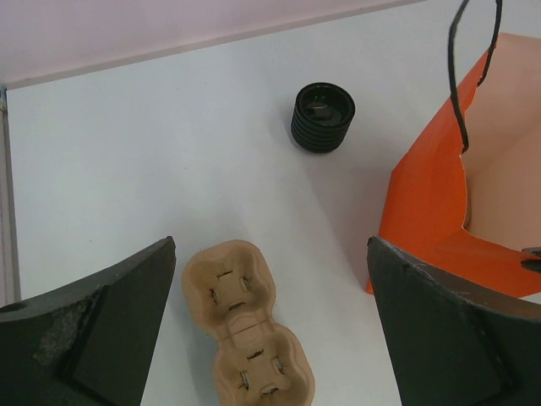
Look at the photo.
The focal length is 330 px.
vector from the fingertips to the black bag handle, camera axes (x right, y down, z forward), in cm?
(16.5, -9.6, 13.8)
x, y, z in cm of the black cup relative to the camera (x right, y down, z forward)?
(7.9, -14.5, 51.1)
